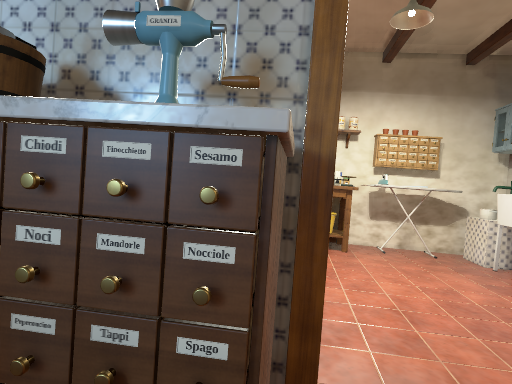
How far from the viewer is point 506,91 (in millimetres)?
4419

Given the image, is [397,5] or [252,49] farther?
[397,5]

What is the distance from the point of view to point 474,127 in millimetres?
4479

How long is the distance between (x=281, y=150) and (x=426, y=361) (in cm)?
144.5

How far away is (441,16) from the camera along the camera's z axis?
3.590 meters

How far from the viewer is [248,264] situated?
0.546m

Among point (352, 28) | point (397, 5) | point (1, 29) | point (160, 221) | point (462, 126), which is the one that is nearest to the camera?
point (160, 221)

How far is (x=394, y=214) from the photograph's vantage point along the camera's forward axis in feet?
15.206

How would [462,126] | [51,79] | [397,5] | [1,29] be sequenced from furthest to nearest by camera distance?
1. [462,126]
2. [397,5]
3. [51,79]
4. [1,29]

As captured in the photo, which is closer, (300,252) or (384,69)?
(300,252)

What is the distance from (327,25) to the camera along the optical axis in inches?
36.64

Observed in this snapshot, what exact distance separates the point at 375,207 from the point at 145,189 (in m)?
4.522

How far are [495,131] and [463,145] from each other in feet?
1.274

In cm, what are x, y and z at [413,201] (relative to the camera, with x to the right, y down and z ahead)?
(221.1, 13.3, 459.8)

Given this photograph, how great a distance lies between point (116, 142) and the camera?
572mm

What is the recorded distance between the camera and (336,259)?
11.905 ft

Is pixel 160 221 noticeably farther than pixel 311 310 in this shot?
No

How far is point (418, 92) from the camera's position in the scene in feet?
14.978

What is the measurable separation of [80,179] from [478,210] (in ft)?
16.936

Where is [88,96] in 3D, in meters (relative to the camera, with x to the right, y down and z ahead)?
(-0.537, -0.306, 1.049)

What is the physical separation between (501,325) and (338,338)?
1.170m

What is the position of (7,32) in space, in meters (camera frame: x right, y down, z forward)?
(-0.629, -0.404, 0.829)

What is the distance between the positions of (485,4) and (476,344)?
3323 mm
